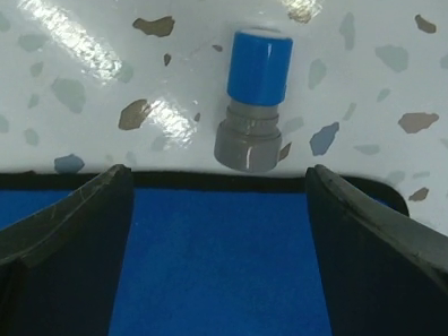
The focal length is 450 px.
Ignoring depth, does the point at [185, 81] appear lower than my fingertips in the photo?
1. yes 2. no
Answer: 2
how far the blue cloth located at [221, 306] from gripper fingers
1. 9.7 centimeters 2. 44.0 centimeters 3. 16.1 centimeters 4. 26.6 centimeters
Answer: 3
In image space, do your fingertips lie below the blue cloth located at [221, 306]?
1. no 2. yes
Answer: 1
